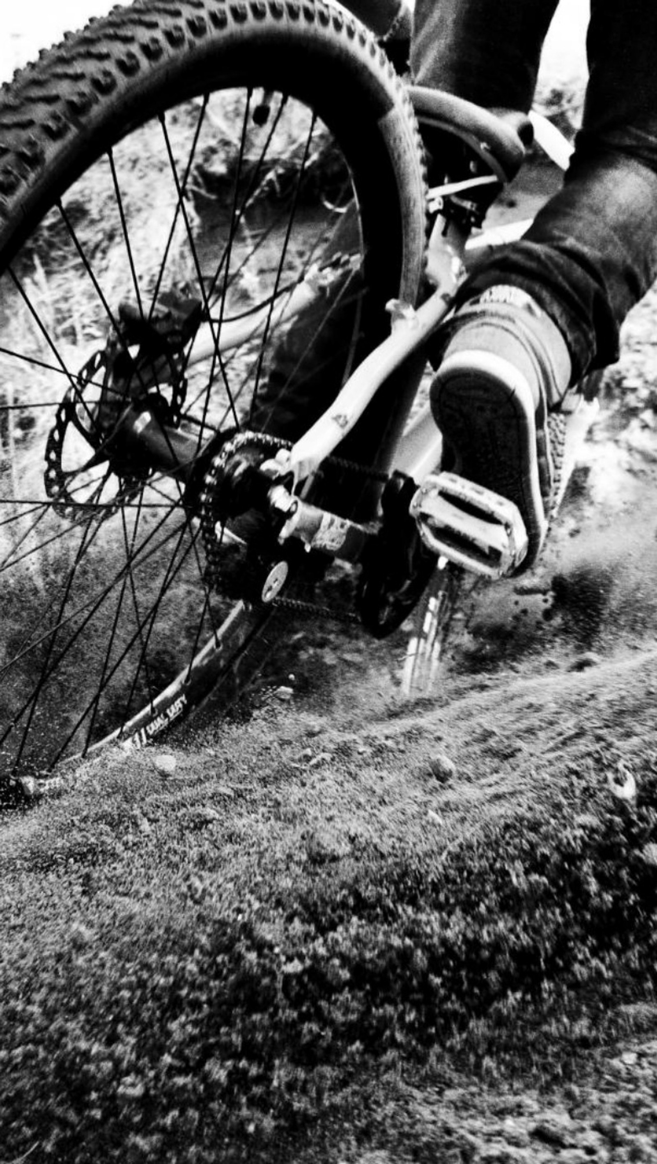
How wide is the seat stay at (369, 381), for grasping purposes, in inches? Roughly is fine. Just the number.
1
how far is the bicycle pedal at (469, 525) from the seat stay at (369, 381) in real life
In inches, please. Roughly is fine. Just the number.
6
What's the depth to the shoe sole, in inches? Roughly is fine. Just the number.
43
